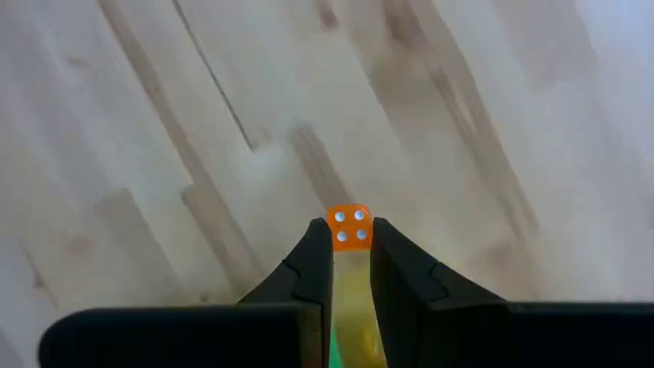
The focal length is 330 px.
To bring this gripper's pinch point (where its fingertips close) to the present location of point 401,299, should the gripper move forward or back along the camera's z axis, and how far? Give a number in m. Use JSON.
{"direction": "back", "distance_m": 0.034}

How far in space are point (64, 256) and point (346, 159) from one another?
0.208m

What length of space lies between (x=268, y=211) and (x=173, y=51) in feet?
0.397

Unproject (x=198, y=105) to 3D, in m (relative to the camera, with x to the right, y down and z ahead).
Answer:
(-0.083, -0.050, 0.218)

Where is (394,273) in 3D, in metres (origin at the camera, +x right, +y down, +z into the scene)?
(0.016, 0.021, 0.078)

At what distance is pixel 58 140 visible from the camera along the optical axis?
22.4 centimetres

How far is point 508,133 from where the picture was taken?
21.1 centimetres

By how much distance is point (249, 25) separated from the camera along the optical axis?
0.212 m

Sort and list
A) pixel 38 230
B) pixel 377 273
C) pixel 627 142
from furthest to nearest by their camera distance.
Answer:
pixel 38 230
pixel 627 142
pixel 377 273

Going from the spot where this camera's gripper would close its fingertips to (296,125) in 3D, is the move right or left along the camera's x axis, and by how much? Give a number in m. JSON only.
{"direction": "left", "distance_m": 0.029}

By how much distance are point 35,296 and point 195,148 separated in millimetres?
160

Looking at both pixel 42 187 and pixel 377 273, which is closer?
pixel 377 273

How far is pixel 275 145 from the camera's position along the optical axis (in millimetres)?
218

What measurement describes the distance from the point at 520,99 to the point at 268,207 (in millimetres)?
176

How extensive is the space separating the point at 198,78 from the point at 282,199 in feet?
0.316

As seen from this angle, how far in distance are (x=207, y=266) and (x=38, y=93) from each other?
0.533 feet

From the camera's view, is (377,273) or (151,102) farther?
(151,102)

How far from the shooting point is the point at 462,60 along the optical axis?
0.209 metres

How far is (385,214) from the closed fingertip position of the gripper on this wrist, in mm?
114

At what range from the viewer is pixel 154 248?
22.8 centimetres

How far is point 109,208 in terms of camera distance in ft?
0.743

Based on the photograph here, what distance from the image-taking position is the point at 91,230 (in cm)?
22.8

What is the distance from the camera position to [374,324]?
0.740 feet

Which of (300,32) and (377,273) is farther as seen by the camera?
(300,32)

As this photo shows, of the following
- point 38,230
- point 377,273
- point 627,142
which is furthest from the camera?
point 38,230

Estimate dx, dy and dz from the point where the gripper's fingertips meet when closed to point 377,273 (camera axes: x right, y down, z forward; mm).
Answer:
(4, 8, -14)

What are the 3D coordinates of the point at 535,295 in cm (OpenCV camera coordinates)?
(14.0, 7.6, 22.0)
